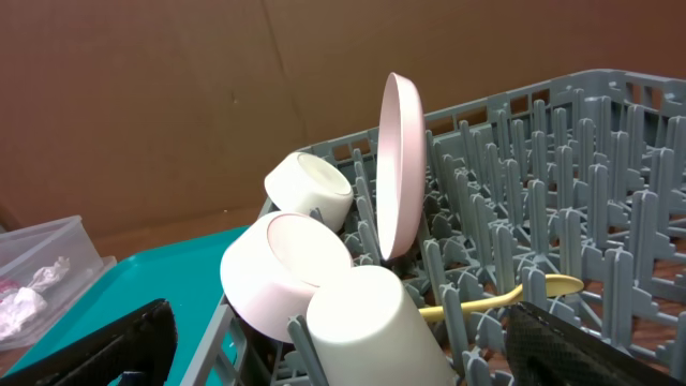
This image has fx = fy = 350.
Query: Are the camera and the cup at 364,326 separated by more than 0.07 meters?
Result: Yes
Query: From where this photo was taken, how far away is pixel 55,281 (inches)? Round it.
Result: 21 inches
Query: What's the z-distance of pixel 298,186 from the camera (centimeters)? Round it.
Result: 41 centimeters
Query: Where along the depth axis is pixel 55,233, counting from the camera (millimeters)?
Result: 585 millimeters
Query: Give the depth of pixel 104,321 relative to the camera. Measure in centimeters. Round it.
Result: 47 centimeters
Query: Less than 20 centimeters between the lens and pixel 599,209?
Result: No
